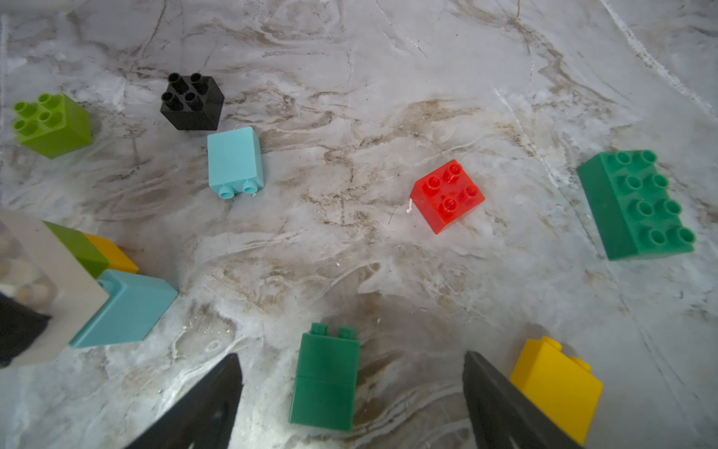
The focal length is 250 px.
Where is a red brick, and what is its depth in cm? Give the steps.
Location: (447, 196)
Opposite edges: (429, 173), (460, 217)
Apparent size = sqrt((460 - 429)^2 + (217 - 173)^2) = 54 px
Real size ≈ 3.1 cm
Depth = focal length * real size / apparent size = 250 * 3.1 / 54 = 14.4 cm
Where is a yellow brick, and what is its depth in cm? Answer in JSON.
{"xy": [556, 384], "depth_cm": 12.7}
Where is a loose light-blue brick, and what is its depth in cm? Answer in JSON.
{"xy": [235, 161], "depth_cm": 16.9}
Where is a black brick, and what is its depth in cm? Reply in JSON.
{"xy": [192, 102], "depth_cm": 17.6}
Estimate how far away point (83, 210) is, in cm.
17.7
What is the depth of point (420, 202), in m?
0.166
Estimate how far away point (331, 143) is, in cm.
19.1
